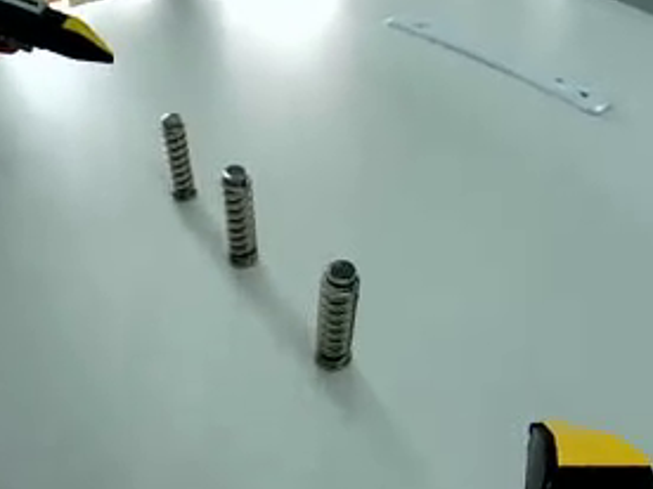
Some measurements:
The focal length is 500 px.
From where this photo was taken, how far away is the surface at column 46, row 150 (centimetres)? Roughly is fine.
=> 36
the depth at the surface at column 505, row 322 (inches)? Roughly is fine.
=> 10
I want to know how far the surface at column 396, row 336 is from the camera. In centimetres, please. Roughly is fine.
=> 24
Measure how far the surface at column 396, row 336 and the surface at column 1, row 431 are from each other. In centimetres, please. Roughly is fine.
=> 19
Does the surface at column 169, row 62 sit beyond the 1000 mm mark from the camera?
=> No
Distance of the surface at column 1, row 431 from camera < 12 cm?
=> No
